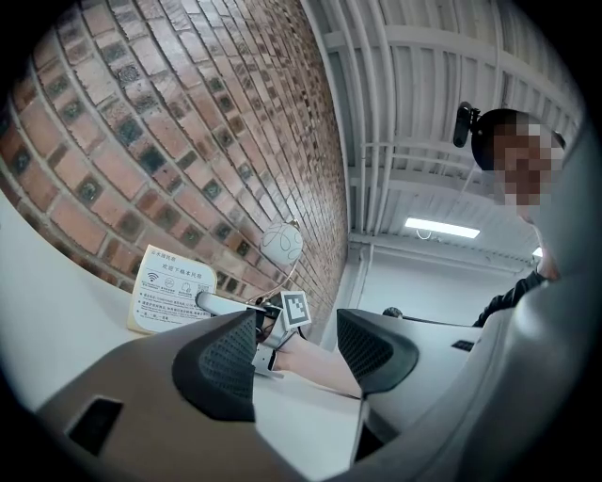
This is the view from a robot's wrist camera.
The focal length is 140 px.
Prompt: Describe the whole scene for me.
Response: The camera looks out past a gripper with dark ribbed pads, towards a white surface next to a patterned brick wall. A printed card with Chinese writing, a small device with a black and white square marker and a round pale object are near the wall. A person wearing dark headgear is on the right, under a pale ceiling with pipes and a lit lamp.

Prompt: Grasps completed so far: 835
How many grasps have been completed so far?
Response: So far, 835 grasps have been completed.

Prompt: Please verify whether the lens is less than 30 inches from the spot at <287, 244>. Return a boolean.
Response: True

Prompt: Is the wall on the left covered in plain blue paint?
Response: No, it's reddish brick.

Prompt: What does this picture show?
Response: A fisheye view past two gripper jaws shows a white surface beside a brick wall, with a person on the right whose face is blurred out.

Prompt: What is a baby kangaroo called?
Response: A joey.

